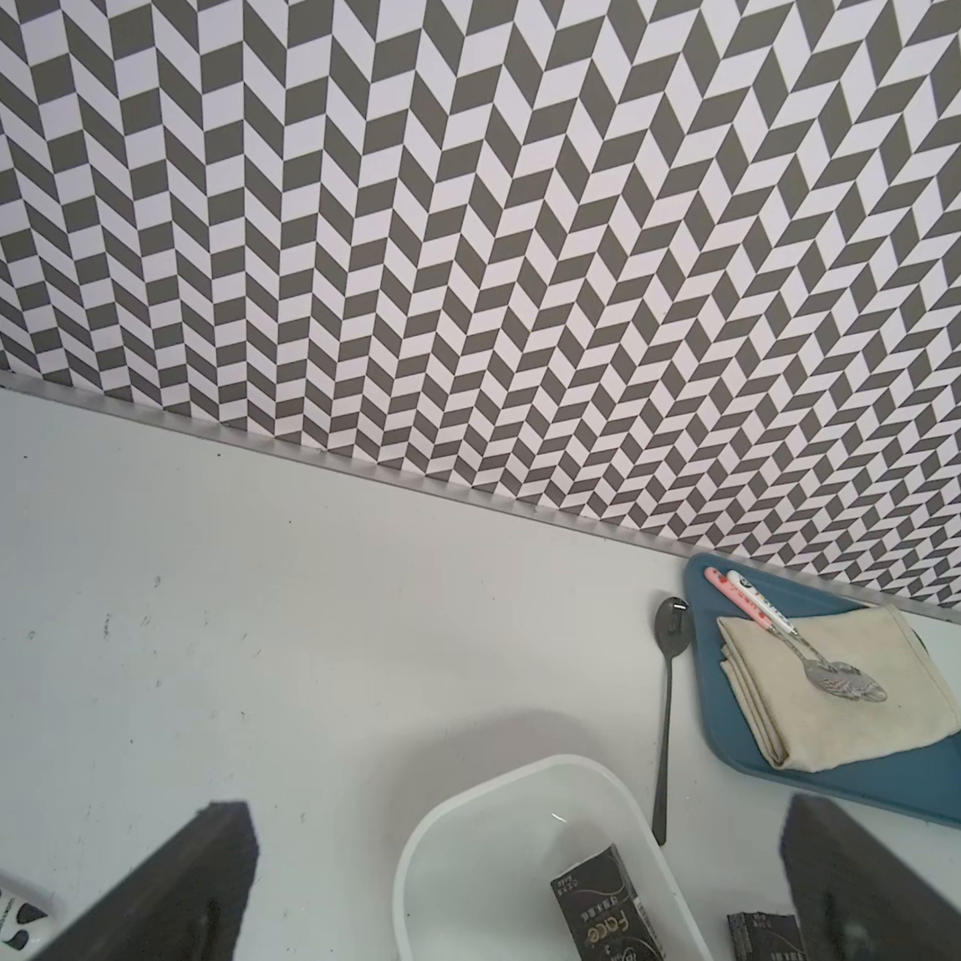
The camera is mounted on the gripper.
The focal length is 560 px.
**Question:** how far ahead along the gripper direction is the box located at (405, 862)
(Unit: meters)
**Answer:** 0.128

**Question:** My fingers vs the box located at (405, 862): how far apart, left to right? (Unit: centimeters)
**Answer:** left 4.3

